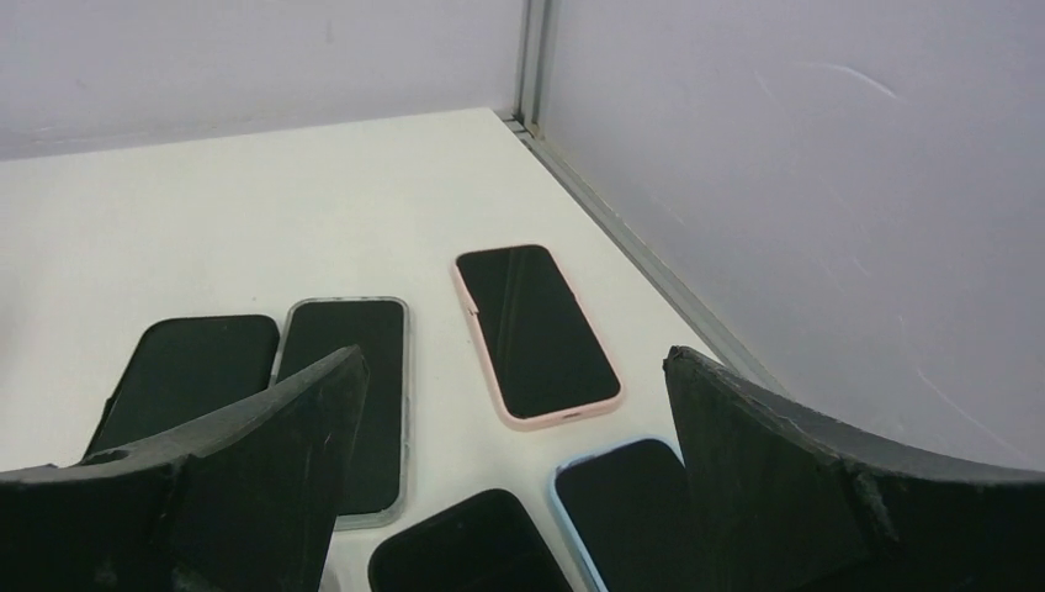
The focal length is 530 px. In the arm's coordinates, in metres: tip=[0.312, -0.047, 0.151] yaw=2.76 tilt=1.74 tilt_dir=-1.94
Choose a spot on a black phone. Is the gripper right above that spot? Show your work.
Black phone: at (201, 358)
Going straight down, the gripper lands at: (490, 558)
Error right in the picture ≈ -0.170 m
Error up in the picture ≈ 0.105 m
Picture right, in the arm's axes = (cos(yaw), sin(yaw)) = (cos(2.76), sin(2.76)) = (-0.928, 0.372)
Picture up, in the arm's axes = (-sin(yaw), cos(yaw)) = (-0.372, -0.928)
Move = error right · picture right + error up · picture up = -0.170 · (-0.928, 0.372) + 0.105 · (-0.372, -0.928) = (0.119, -0.161) m
New position = tip + move = (0.312, -0.047) + (0.119, -0.161) = (0.431, -0.208) m
Length of the move = √(0.119² + (-0.161)²) = 0.200 m
Lined up (within 0.02 m)? 0.200 ≥ 0.02, so no
